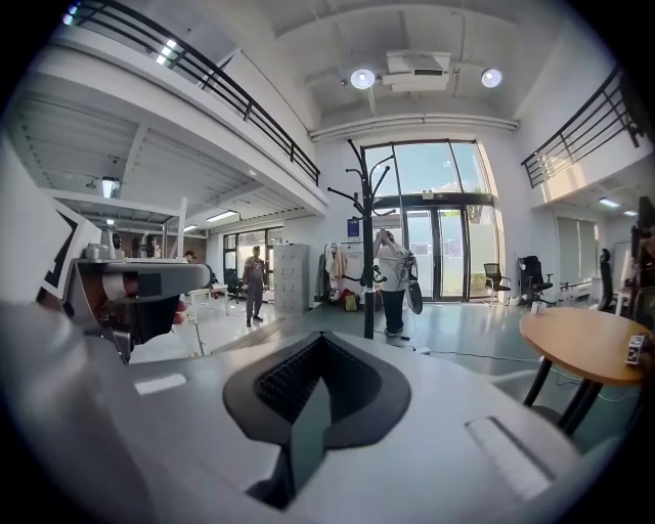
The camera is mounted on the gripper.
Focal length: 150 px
Q1. Which is further off, the point at (322,184) or the rack at (368,246)?
A1. point at (322,184)

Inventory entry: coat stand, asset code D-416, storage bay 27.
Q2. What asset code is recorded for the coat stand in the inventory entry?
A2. The asset code recorded for the coat stand is D-416.

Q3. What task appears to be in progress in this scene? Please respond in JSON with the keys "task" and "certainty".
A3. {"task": "possibly handling a light-coloured garment at the coat stand", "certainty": "low"}

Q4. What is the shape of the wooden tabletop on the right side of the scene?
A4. Round

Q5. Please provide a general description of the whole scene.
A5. The photo shows a bright, high-ceilinged indoor space with white walls, a railed upper level and tall glass doors at the back. A dark coat stand is near the centre, with a wooden table to the right and office chairs farther back. A person is standing on the left in the background, and another stands behind the coat stand.

